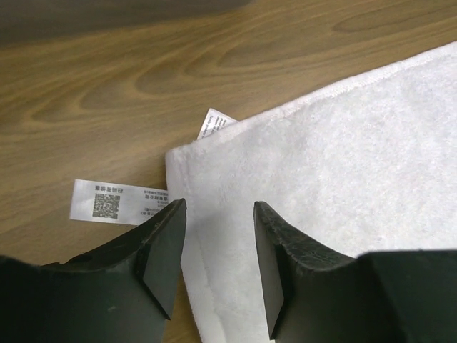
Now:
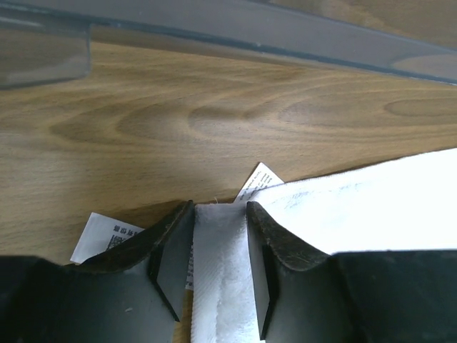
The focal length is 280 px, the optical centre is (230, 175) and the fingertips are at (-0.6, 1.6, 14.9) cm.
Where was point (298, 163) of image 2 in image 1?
[249, 101]
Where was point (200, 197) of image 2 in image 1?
[163, 147]
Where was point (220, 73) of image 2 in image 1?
[154, 42]
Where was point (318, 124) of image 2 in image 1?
[262, 62]
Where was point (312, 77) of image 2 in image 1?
[243, 21]
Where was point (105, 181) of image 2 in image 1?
[81, 149]
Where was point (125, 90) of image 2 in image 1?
[79, 75]
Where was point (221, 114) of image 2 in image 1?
[163, 75]
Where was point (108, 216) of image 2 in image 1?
[89, 179]
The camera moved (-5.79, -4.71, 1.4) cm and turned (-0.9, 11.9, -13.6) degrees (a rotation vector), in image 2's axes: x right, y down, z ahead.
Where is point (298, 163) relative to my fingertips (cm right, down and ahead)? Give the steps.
Match in image 1: (249, 101)
Lens distortion: small
With the camera's turn undone = (249, 101) rotated by (0.9, -11.9, 13.6) degrees = (209, 96)
Shift in x = 209 - 298 = -89 px
Pixels from centre = 209 - 230 = -21 px
Depth = (focal length * move right - pixels from centre * move ahead) / shift = (280 * (-5.79) - (-21) * 1.4) / (-89) = (-1621.2 - (-29.4)) / (-89) = -1591.8 / (-89) = 17.9 cm
Right of the camera = (x - centre x) * depth / focal length = (298 - 230) * 17.9 / 280 = 4.3 cm
Down from the camera = (y - centre y) * depth / focal length = (163 - 175) * 17.9 / 280 = -0.8 cm
From the fingertips = (right, down, depth) - fingertips = (4.3, -0.8, 17.9) - (-0.6, 1.6, 14.9) = (4.9, -2.4, 3.0) cm
Between the fingers? no
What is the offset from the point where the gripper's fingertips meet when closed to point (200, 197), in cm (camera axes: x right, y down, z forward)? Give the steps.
Match in image 1: (163, 147)
Lens distortion: small
With the camera's turn undone = (163, 147) rotated by (0.9, -11.9, 13.6) degrees = (108, 117)
Shift in x = 108 - 200 = -92 px
Pixels from centre = 108 - 230 = -122 px
Depth = (focal length * move right - pixels from centre * move ahead) / shift = (280 * (-5.79) - (-122) * 1.4) / (-92) = (-1621.2 - (-170.8)) / (-92) = -1450.4 / (-92) = 15.8 cm
Right of the camera = (x - centre x) * depth / focal length = (200 - 230) * 15.8 / 280 = -1.7 cm
Down from the camera = (y - centre y) * depth / focal length = (197 - 175) * 15.8 / 280 = 1.2 cm
From the fingertips = (right, down, depth) - fingertips = (-1.7, 1.2, 15.8) - (-0.6, 1.6, 14.9) = (-1.1, -0.4, 0.9) cm
Between the fingers? maybe
